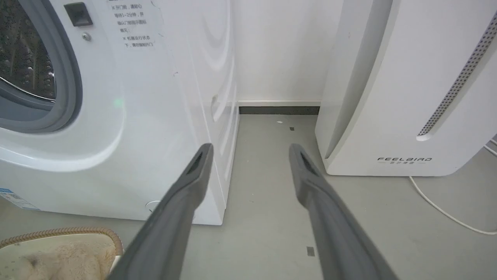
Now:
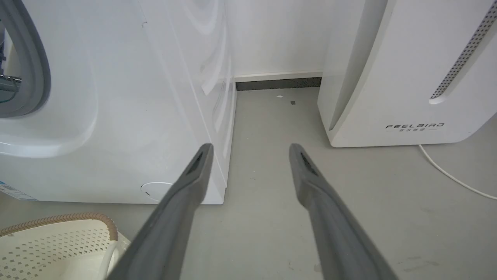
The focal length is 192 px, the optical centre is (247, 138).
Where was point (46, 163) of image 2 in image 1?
[60, 176]
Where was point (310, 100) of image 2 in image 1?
[308, 128]
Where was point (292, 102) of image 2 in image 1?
[291, 128]
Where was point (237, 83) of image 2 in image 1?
[240, 107]
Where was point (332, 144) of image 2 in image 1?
[327, 172]
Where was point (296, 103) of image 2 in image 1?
[295, 129]
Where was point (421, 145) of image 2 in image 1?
[412, 177]
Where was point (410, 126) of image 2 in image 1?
[400, 160]
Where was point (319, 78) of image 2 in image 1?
[317, 107]
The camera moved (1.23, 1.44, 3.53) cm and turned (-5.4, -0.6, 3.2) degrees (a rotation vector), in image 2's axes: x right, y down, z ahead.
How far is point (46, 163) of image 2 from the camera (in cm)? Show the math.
In image 1: (60, 176)
Lens distortion: too large to triangulate
Depth by eye ≈ 34.3 cm
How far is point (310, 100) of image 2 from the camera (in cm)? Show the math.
In image 1: (308, 128)
Lens distortion: small
Corrected for the turn = (308, 128) rotated by (5.4, 0.6, -3.2) degrees = (310, 106)
Disparity in y = 106 − 100 = 6 px, too small to triangulate
Depth by eye ≈ 74.0 cm
